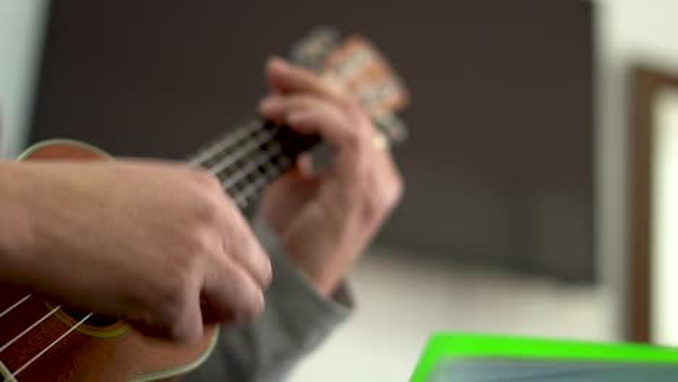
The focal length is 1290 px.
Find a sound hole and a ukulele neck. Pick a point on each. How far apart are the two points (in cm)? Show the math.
Sound hole: at (91, 320), depth ≈ 65.5 cm
Ukulele neck: at (252, 158), depth ≈ 83.3 cm
Difference across the image ≈ 11.2 cm
Depth difference = 83.3 − 65.5 = 17.8 cm
Total distance = √(difference across the image² + depth difference²) = √(11.2² + 17.8²) = 21.0 cm
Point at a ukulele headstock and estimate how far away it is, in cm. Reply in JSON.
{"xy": [357, 75], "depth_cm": 96.0}
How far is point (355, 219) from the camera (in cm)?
87.5
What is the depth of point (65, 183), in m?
0.577
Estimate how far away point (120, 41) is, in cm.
114.3
